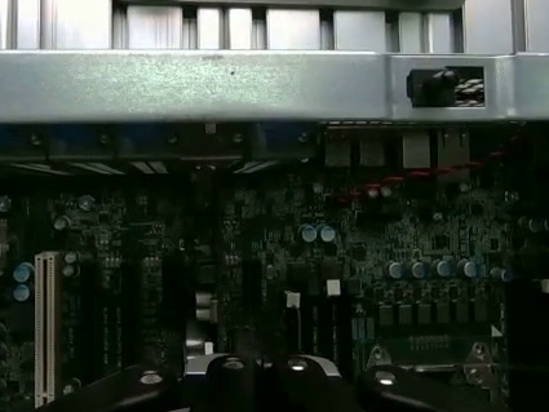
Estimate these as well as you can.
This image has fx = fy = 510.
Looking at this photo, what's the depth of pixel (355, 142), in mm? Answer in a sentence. From the viewpoint of this photo, pixel (355, 142) is 264 mm away.
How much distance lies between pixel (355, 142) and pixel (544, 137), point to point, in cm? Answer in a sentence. The distance from pixel (355, 142) to pixel (544, 137) is 10.0 cm.
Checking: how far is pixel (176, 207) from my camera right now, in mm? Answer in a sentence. Pixel (176, 207) is at a depth of 262 mm.
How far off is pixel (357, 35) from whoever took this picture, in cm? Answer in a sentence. From where the picture was taken, pixel (357, 35) is about 29.8 cm away.
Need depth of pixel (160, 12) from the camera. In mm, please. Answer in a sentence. Pixel (160, 12) lies at roughly 278 mm from the camera.
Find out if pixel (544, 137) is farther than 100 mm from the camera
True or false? true
